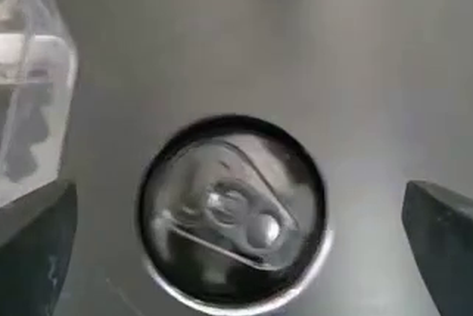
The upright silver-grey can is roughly 11 cm across.
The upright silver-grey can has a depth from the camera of 29 cm.
